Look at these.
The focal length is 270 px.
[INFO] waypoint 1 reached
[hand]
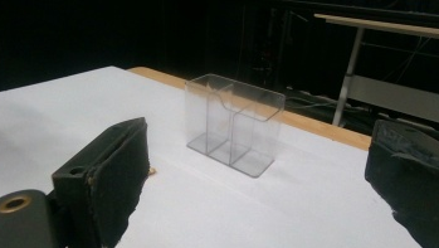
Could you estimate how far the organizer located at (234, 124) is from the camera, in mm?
343 mm

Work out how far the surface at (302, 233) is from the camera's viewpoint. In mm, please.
285 mm

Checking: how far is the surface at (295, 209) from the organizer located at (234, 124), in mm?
124 mm

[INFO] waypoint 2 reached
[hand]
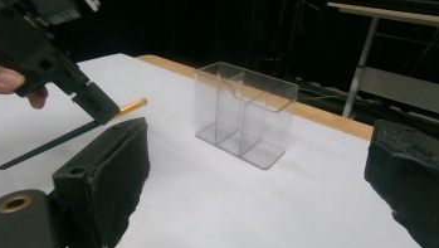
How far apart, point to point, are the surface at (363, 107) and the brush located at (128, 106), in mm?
1976 mm

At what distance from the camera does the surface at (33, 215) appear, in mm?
57 mm

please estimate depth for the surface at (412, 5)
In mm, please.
818 mm

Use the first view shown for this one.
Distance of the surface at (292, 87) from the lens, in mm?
2247 mm

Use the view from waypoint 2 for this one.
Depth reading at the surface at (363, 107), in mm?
1910 mm

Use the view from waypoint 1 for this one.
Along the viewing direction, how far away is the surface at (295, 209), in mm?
314 mm

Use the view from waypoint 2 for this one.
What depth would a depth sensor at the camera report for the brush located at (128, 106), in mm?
293 mm

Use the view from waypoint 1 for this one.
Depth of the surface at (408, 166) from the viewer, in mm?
73 mm

